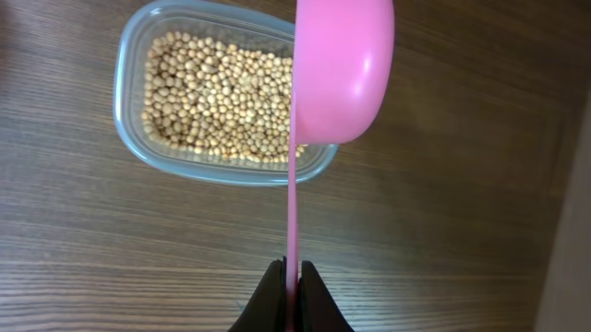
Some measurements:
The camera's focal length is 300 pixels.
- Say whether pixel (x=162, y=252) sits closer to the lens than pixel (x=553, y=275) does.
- Yes
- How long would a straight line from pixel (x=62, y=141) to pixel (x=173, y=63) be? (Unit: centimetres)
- Approx. 11.8 cm
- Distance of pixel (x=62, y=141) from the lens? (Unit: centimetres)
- Approx. 24.6 cm
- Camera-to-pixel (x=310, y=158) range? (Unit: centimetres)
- Approx. 24.3 cm
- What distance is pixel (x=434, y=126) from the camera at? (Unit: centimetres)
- Approx. 34.8 cm
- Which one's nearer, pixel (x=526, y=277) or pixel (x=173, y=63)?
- Pixel (x=173, y=63)
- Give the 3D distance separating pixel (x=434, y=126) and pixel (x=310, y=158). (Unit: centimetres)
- Approx. 18.8 cm
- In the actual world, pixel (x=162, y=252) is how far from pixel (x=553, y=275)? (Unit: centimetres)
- Approx. 53.5 cm
